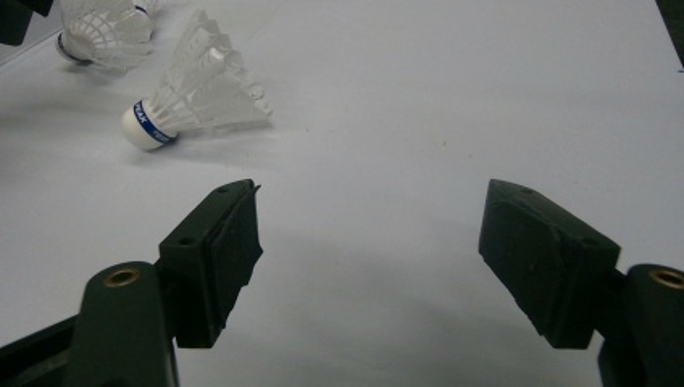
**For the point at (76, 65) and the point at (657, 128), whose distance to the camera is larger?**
The point at (76, 65)

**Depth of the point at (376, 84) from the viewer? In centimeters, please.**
21.3 centimetres

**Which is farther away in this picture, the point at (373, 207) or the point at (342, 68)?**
The point at (342, 68)

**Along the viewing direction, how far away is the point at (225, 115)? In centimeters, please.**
18.9 centimetres

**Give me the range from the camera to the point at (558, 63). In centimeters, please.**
19.8 centimetres

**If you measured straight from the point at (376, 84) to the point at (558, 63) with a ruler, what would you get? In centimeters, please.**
10.4 centimetres

